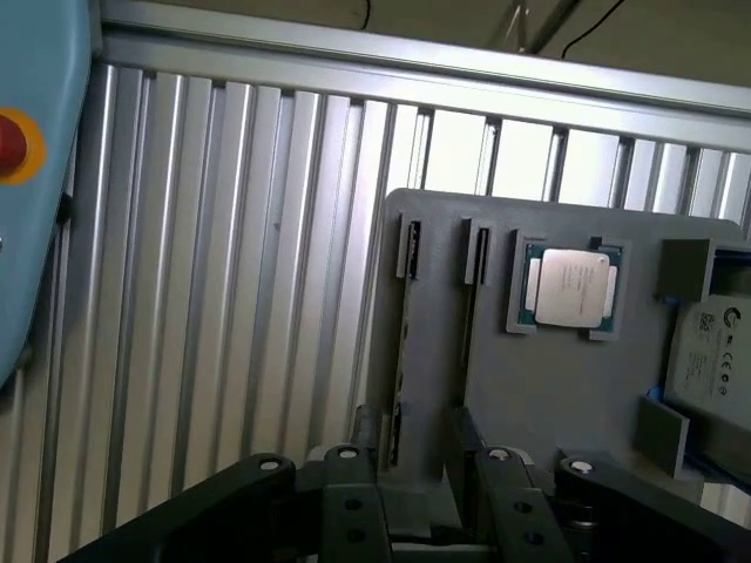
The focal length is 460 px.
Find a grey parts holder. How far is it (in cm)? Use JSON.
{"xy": [546, 392], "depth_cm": 27.0}
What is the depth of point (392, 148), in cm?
26.7
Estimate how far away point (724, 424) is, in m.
0.221
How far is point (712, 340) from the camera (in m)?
0.232
